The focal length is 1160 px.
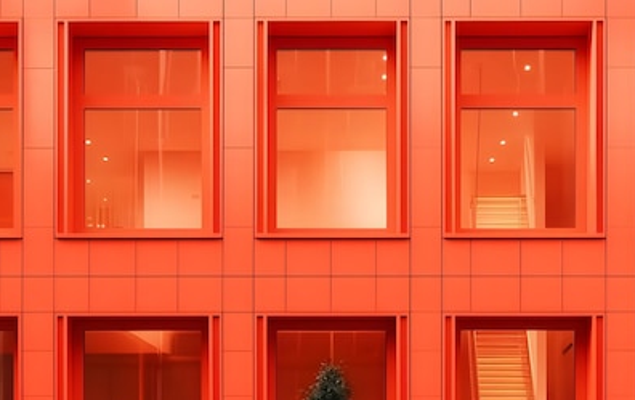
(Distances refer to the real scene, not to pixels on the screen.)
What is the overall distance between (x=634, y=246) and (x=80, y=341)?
937 centimetres

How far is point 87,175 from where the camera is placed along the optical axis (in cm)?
1998

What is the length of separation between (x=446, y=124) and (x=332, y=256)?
2899 mm

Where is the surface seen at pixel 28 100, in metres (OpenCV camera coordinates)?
(-4.82, -1.65, 19.46)

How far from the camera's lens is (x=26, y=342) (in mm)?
19184

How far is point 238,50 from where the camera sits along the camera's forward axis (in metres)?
19.5

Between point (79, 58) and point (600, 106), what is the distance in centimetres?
887

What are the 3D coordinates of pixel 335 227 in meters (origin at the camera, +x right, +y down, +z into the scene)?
(0.31, 0.46, 19.74)

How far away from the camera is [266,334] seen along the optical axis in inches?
757

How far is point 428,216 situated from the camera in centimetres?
1928

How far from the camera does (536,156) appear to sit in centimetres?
1982

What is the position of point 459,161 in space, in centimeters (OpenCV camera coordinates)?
(242, -66, 1982)

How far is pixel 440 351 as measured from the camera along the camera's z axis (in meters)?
19.1

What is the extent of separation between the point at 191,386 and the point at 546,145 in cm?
727

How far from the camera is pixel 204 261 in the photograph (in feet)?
63.2

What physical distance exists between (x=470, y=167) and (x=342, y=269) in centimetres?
284

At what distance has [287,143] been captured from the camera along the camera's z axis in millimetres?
19904

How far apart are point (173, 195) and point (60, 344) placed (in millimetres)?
3124
